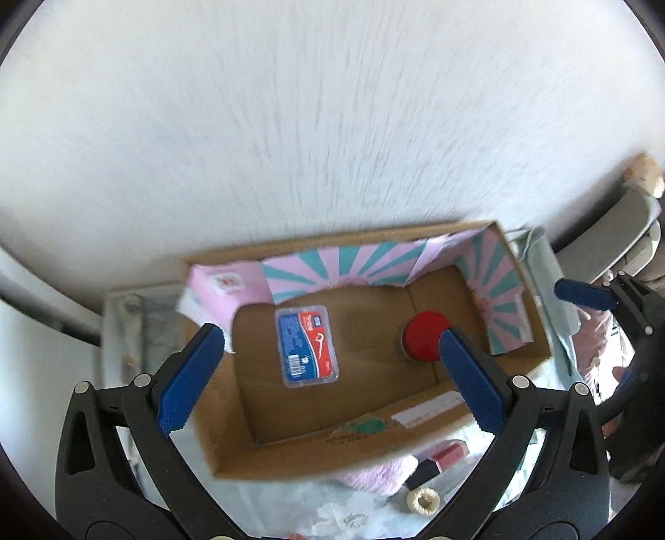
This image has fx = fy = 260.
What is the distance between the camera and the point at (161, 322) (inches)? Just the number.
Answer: 9.4
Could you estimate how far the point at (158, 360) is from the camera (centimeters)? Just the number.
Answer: 22.3
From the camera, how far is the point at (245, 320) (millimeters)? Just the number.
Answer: 247
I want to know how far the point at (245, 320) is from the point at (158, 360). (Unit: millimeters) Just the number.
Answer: 119
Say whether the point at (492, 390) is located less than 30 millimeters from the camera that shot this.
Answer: No.
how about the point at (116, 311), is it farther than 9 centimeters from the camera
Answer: Yes.
